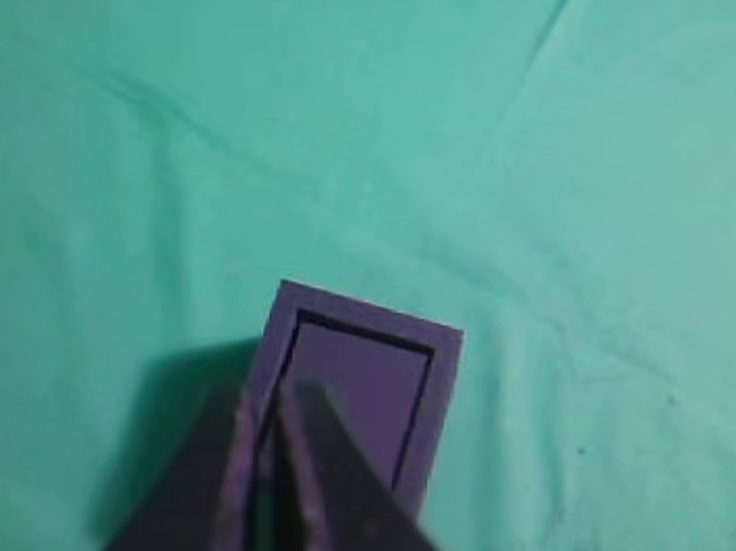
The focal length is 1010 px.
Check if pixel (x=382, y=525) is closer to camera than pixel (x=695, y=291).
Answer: yes
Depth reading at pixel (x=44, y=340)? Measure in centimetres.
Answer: 52.1
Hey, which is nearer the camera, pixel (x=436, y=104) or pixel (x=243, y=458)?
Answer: pixel (x=243, y=458)
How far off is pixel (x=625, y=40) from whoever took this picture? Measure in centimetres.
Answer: 56.5
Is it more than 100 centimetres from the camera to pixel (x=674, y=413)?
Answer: no
